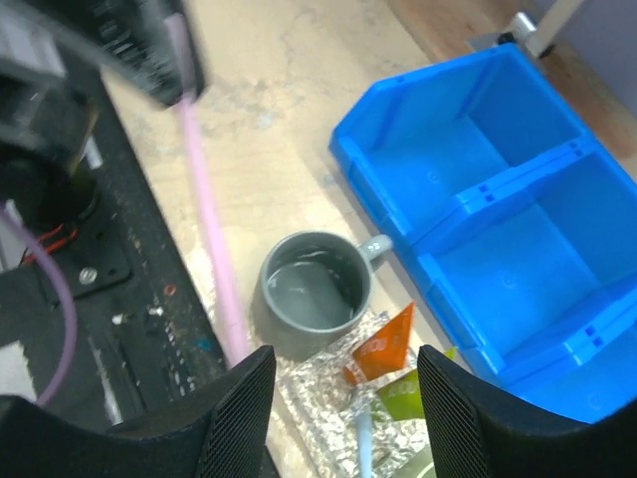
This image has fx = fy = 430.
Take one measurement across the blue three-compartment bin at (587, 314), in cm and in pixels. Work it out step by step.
Real size ≈ 25.1 cm
Edges: (451, 338), (632, 182)
Apparent size = √((632 - 451)² + (338 - 182)²) = 239 px
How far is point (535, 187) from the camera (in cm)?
45.4
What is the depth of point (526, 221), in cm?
53.4
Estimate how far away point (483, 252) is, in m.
0.500
